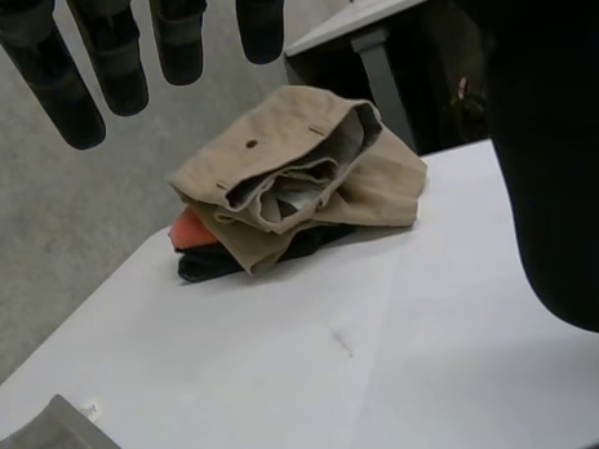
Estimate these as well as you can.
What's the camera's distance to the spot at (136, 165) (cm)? Somewhere near 96.7 centimetres.
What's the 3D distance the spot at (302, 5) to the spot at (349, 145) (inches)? 59.8 inches
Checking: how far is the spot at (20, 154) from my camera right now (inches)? Somewhere near 29.5 inches.
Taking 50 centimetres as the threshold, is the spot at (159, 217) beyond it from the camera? Yes.
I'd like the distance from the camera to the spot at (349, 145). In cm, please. Roughly 63.6 centimetres from the viewpoint.
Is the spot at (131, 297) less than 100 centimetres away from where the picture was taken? Yes.
